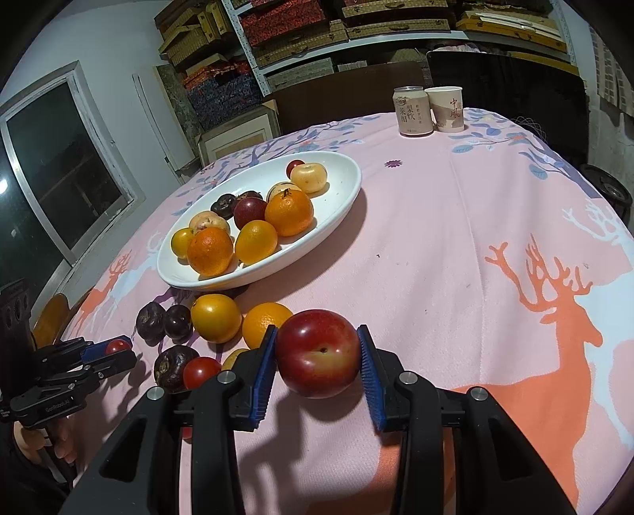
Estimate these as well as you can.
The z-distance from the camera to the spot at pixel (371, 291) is 168 mm.
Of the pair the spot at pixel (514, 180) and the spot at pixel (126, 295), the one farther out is the spot at pixel (126, 295).
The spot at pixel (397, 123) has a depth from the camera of 431 mm.
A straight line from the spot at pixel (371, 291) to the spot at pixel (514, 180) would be 214 mm long.
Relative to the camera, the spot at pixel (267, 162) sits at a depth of 351 mm.
